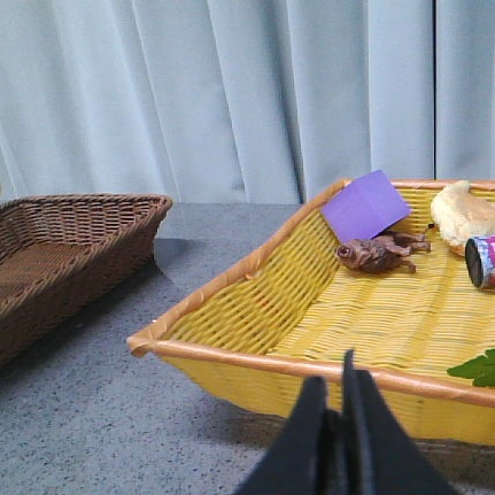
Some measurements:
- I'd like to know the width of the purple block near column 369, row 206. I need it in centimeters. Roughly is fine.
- 8 cm
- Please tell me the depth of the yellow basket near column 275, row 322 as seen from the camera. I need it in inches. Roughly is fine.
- 19 in
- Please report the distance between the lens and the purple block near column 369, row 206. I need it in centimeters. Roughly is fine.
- 58 cm
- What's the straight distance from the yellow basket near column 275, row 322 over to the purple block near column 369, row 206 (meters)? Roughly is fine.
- 0.18 m
